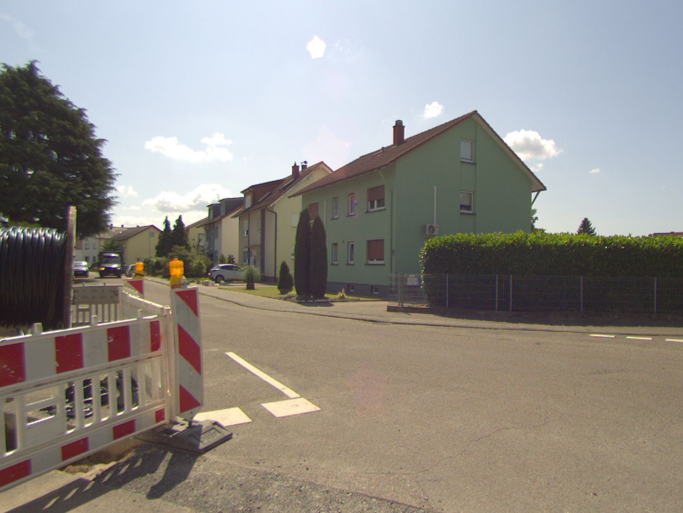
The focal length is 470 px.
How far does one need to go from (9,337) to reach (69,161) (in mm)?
43688

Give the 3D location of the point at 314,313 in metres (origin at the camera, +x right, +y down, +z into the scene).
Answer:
(-0.81, 1.65, 13.95)

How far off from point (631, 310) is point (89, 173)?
149 feet

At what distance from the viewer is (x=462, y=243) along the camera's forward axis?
14755mm

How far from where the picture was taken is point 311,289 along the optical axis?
63.4 ft

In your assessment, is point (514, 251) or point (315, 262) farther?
point (315, 262)

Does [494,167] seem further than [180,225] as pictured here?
No

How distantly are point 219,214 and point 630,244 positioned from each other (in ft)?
151

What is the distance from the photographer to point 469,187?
25611 millimetres

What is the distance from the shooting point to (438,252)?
49.6 feet

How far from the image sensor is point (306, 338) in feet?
29.1

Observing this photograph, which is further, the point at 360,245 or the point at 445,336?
the point at 360,245

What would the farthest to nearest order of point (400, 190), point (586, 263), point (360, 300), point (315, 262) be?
point (400, 190)
point (315, 262)
point (360, 300)
point (586, 263)

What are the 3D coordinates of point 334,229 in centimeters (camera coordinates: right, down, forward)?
(-38, -156, 2860)

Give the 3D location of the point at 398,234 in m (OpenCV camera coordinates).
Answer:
(2.88, -1.07, 23.22)

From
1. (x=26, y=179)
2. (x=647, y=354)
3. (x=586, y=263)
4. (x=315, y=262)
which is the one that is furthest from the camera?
(x=26, y=179)

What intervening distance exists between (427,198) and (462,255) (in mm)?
9975

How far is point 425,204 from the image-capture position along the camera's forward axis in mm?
24073

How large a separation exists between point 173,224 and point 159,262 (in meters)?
7.82

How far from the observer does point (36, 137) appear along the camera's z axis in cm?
4390

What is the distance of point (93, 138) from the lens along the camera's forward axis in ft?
154

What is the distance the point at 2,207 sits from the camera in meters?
43.7

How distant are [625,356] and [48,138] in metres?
50.2
